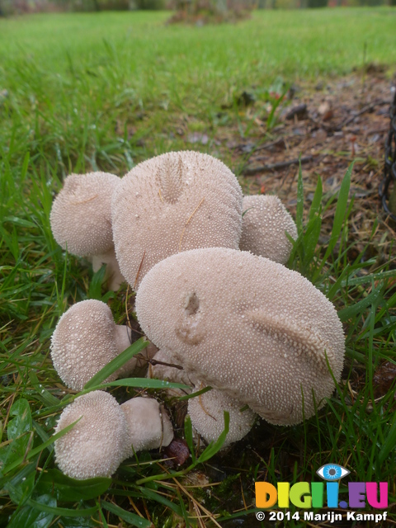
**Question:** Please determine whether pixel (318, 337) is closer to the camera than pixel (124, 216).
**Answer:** Yep.

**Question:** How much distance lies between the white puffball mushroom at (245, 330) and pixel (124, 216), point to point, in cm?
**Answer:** 6.6 cm.

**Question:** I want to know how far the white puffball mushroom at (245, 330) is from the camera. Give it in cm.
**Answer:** 13.9 cm.

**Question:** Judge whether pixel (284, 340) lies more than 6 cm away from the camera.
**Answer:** Yep.

